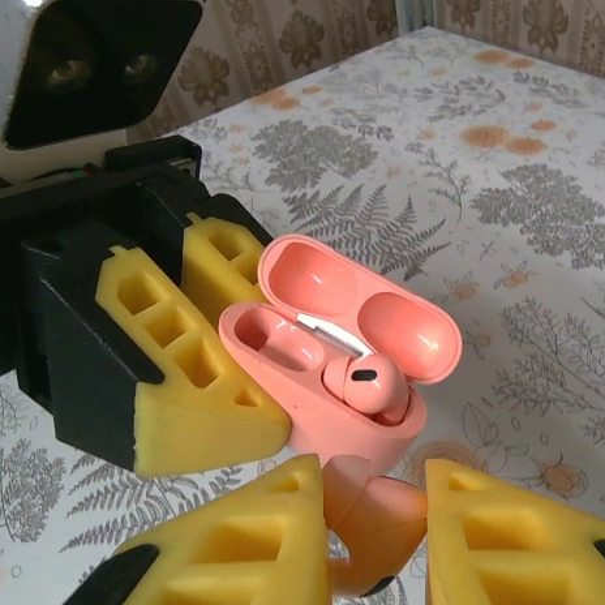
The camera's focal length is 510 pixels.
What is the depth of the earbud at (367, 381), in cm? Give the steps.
True size ~ 2.2 cm
Opposite edges: (328, 362), (406, 401)
Apparent size = sqrt((406 - 328)**2 + (401 - 362)**2) = 87 px
Depth = focal length * true size / apparent size = 510 * 2.2 / 87 = 12.9 cm
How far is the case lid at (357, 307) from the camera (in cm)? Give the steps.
True size ~ 6.0 cm
Opposite edges: (262, 255), (458, 362)
Apparent size = sqrt((458 - 262)**2 + (362 - 255)**2) = 223 px
Depth = focal length * true size / apparent size = 510 * 6.0 / 223 = 13.7 cm
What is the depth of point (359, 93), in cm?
57.3
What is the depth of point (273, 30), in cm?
65.7
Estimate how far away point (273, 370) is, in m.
0.126
